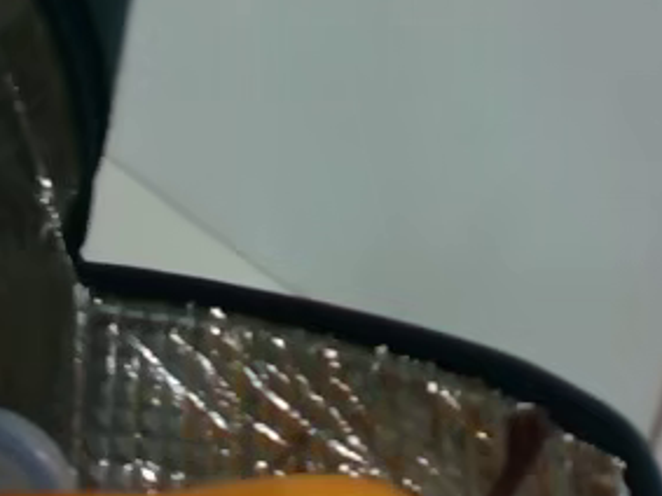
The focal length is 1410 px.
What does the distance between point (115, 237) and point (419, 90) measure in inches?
5.06

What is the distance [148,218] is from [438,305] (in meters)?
0.118

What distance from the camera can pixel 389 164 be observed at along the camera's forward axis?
39.6 cm

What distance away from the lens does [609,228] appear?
350mm

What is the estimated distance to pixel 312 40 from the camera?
1.325 feet

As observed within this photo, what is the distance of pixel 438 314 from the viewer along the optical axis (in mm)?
400

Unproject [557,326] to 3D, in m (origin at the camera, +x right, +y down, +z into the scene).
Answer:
(0.059, 0.020, 0.371)

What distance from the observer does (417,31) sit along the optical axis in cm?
37.5

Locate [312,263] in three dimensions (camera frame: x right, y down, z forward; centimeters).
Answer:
(-0.6, 0.5, 43.1)

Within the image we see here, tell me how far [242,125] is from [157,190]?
0.054 meters

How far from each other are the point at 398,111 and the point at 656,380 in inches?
3.93

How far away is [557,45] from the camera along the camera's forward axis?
34.5 cm

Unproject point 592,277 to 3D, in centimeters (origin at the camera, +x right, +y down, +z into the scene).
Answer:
(6.6, 0.7, 35.8)

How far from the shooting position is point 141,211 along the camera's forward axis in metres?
0.473

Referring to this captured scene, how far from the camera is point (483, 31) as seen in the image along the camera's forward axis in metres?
0.360

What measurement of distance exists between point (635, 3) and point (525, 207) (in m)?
0.064

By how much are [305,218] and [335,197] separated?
0.66 inches

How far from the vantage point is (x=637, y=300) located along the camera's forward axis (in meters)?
0.350
